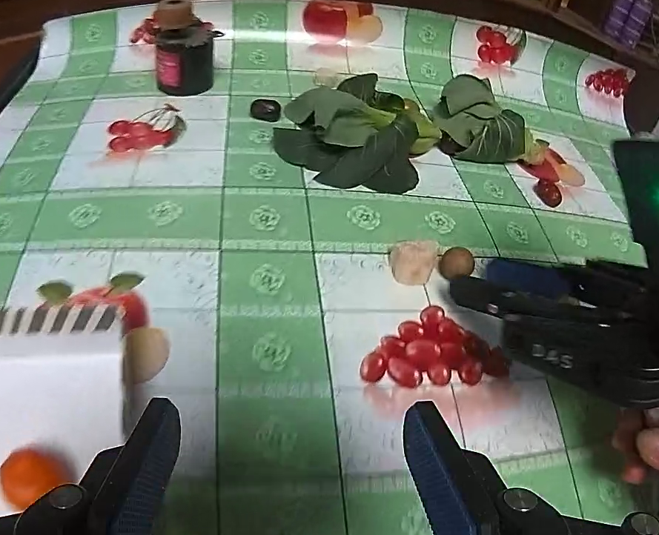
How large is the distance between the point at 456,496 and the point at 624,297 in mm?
197

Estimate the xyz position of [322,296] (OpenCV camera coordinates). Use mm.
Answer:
(-4, 17, 272)

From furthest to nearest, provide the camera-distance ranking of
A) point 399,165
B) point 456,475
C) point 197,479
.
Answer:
1. point 399,165
2. point 197,479
3. point 456,475

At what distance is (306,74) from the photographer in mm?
464

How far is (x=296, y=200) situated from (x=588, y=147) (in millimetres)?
397

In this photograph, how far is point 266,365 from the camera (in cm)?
23.6

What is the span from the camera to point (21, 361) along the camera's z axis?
200mm

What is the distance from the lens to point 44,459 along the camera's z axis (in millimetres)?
156

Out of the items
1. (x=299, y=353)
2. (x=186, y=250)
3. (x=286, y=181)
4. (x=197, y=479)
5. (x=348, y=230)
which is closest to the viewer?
(x=197, y=479)

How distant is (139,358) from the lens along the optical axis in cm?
22.6

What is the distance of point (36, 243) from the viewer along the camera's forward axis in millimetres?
263

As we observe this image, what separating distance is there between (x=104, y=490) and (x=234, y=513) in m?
0.129

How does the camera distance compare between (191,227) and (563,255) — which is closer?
(191,227)

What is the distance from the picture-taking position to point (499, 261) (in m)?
0.279

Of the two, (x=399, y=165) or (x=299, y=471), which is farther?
(x=399, y=165)

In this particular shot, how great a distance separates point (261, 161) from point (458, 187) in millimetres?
163

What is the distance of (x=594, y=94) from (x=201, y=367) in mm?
624

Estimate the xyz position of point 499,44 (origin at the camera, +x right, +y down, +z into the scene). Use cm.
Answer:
(21.9, -28.3, 50.2)

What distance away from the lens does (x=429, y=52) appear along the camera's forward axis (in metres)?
0.501

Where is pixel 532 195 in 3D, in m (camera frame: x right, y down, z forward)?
(0.186, -0.068, 0.386)

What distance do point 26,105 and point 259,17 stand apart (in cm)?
27.1

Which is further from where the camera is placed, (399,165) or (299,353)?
(399,165)

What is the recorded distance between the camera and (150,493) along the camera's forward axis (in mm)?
86
